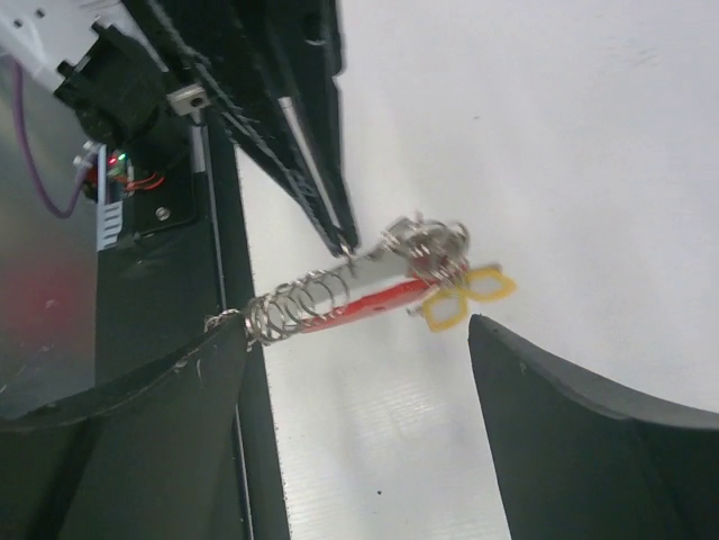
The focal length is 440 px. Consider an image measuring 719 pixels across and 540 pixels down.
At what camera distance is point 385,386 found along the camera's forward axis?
38.6 centimetres

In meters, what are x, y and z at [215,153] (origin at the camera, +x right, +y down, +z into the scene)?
(-0.168, -0.141, 0.502)

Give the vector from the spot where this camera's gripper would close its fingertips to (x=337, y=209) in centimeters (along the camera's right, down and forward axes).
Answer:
(-0.8, -4.3, 1.9)

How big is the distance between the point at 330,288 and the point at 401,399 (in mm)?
219

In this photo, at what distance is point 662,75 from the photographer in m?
0.473

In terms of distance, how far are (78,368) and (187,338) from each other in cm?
11.2

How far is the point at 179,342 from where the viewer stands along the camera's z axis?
41.7 cm

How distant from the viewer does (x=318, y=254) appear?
0.439 meters

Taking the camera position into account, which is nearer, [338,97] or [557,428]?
[557,428]

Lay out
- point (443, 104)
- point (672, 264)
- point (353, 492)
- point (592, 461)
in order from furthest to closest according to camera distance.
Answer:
1. point (443, 104)
2. point (672, 264)
3. point (353, 492)
4. point (592, 461)

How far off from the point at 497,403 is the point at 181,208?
43.0 centimetres

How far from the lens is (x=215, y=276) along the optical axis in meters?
0.439

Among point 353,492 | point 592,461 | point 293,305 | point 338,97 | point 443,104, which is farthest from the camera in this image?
point 443,104

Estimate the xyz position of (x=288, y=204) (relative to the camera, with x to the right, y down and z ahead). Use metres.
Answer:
(-0.077, -0.076, 0.465)

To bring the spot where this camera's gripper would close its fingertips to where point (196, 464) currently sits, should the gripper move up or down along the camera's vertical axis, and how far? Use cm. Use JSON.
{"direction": "down", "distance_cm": 2.6}

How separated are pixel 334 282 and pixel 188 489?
0.109 m

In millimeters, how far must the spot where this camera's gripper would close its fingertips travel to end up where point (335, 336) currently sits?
262

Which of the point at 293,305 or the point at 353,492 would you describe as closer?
the point at 293,305

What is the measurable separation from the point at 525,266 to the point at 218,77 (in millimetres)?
346

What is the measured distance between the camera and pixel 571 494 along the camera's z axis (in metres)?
0.076

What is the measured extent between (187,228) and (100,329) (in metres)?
0.130

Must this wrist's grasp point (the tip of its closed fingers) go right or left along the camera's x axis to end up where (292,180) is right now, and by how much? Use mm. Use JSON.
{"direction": "left", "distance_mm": 24}

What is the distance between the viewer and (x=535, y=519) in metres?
0.092

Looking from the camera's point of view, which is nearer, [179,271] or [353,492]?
[353,492]

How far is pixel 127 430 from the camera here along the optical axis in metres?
0.072

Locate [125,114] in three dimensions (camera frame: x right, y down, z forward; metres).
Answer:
(-0.210, -0.144, 0.386)

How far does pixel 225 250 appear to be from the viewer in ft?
1.490
